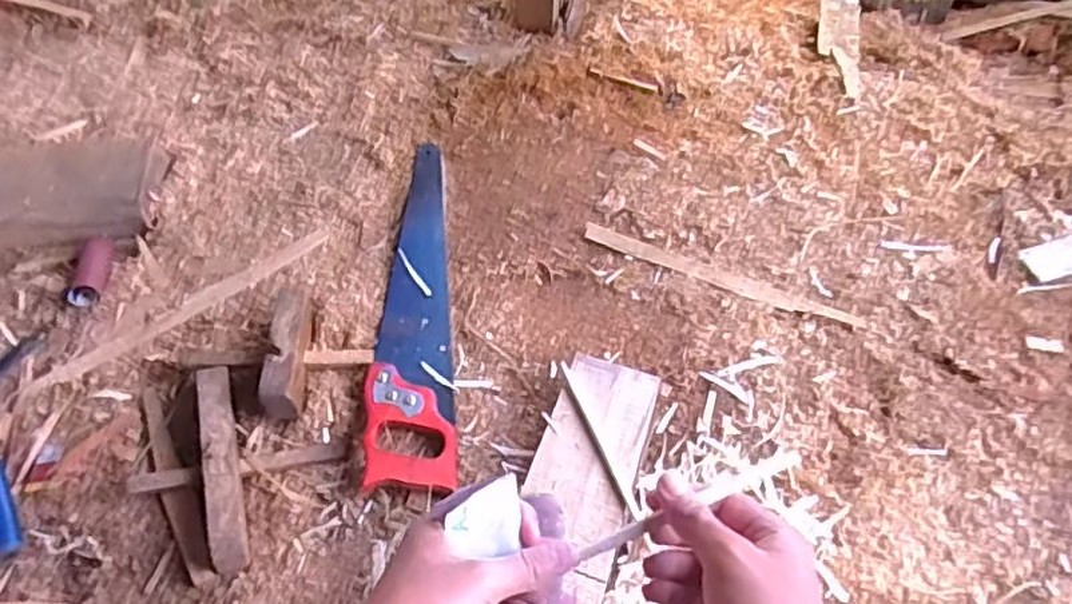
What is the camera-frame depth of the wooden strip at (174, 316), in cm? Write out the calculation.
Opposite edges: (23, 396), (329, 233)
Actual span across the view ≈ 39.0 cm
Apparent span = √((329 - 23)² + (396 - 233)²) = 347 px
Focal length ≈ 760 px
Distance = focal length × actual span / apparent span = 760 × 39.0 / 347 = 85.4 cm
